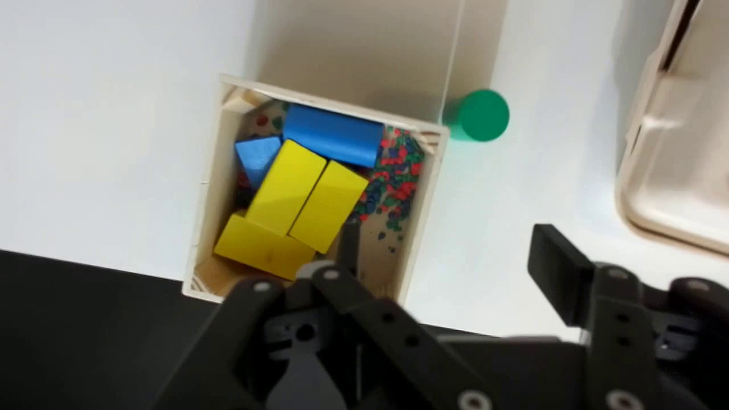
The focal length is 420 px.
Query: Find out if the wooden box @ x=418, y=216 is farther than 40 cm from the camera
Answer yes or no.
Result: no
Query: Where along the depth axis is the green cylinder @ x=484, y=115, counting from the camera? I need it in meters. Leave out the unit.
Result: 0.270
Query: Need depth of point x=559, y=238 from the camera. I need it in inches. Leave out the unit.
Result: 5.7
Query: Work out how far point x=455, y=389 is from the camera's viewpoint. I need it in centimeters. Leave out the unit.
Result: 7.1
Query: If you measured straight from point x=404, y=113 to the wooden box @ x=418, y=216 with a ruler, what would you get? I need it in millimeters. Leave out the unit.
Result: 75
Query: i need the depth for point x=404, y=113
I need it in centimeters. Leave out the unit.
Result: 29.0
